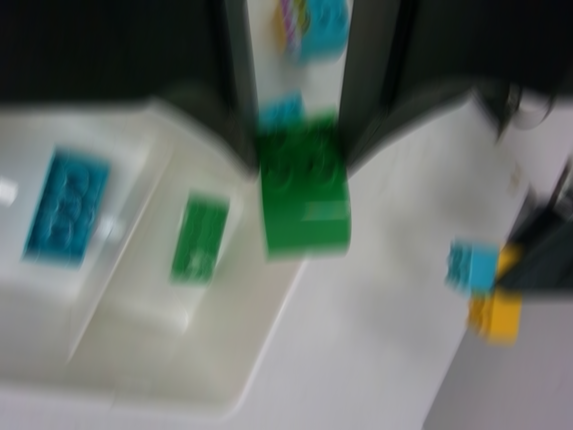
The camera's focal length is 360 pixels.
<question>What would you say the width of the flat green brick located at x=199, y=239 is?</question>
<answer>around 32 mm</answer>
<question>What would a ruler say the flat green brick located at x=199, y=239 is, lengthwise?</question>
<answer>around 63 mm</answer>
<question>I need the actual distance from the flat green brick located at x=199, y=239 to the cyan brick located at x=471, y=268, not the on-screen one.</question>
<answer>around 199 mm</answer>
